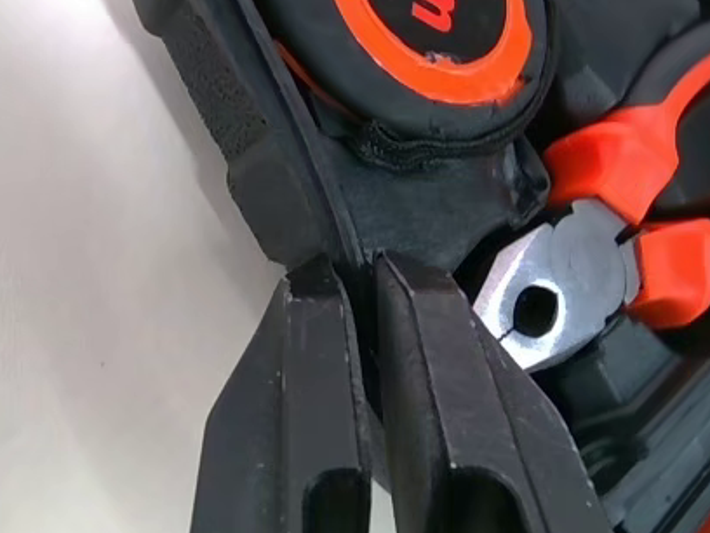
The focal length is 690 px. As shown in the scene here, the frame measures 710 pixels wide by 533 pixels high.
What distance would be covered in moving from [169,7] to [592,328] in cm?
8.7

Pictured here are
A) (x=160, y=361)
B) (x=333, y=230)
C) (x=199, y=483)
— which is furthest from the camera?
(x=160, y=361)

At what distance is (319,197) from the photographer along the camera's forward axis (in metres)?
0.09

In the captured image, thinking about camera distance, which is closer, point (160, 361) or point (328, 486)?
point (328, 486)

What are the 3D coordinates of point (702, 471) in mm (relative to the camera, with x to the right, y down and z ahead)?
(63, 37, 132)

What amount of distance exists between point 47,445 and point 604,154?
4.29 inches

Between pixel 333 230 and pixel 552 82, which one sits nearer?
pixel 333 230

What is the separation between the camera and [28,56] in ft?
0.37

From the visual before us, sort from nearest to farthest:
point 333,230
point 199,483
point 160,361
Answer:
point 199,483 → point 333,230 → point 160,361

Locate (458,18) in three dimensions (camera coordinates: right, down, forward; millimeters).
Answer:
(16, -40, 110)

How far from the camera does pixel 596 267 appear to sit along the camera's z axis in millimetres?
124

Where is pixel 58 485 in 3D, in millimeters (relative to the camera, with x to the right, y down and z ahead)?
(-48, 35, 108)

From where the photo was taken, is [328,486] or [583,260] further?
[583,260]

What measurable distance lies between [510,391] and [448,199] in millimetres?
49

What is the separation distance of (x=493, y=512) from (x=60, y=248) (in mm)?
83

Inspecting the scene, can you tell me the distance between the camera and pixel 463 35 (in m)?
0.11

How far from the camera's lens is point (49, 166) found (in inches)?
4.44

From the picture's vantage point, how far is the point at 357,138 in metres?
0.10

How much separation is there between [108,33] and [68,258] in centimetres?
4.2

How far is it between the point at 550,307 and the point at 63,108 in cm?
9.1

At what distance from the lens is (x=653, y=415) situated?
0.402ft

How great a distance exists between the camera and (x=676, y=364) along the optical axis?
129 millimetres

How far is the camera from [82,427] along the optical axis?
4.37 inches
